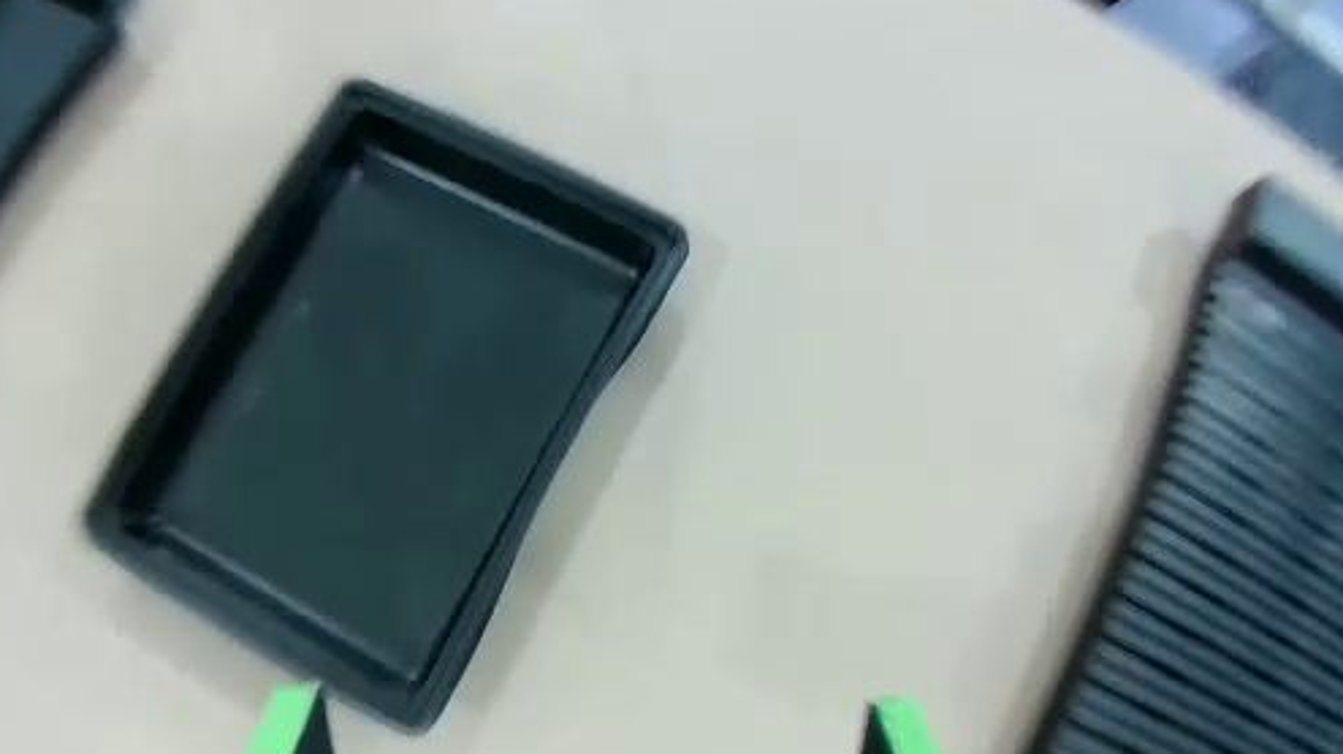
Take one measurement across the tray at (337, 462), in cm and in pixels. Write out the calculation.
True span ≈ 18.7 cm
Edges: (248, 639), (512, 146)
Apparent span = √((512 - 248)² + (639 - 146)²) = 559 px
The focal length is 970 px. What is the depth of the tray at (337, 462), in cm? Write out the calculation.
Distance = focal length × true span / apparent span = 970 × 18.7 / 559 = 32.4 cm
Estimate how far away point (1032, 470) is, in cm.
33.2
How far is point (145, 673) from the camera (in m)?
0.32
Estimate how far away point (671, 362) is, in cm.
34.0
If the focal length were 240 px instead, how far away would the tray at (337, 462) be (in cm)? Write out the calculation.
Distance = focal length × true span / apparent span = 240 × 18.7 / 559 = 8.0 cm
